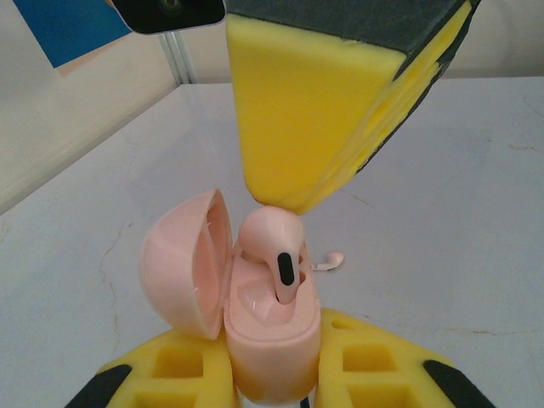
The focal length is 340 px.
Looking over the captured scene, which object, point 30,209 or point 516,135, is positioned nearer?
point 516,135

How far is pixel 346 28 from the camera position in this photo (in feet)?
0.19

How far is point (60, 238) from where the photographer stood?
15.73 inches

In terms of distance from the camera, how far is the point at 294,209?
0.08 m

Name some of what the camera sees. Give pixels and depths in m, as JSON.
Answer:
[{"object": "pink earbud", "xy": [277, 242], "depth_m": 0.076}, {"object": "pink charging case", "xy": [268, 331], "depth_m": 0.063}]

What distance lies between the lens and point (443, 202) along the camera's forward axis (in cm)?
32.3

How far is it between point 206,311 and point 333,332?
1.10 inches

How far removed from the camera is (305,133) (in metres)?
0.07

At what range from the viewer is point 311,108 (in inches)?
2.53

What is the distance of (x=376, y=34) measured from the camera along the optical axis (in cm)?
5.8

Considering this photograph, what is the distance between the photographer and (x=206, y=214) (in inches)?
3.05

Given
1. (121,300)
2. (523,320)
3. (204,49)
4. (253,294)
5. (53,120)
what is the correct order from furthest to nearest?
(204,49)
(53,120)
(121,300)
(523,320)
(253,294)

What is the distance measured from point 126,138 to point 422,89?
0.57 meters

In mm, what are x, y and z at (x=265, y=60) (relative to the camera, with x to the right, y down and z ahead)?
(-1, -27, 62)

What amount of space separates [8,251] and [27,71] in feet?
0.94

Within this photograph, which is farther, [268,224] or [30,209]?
[30,209]

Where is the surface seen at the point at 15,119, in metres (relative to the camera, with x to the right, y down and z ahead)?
(-0.387, -0.127, 0.498)

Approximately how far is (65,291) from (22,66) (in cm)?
38.0
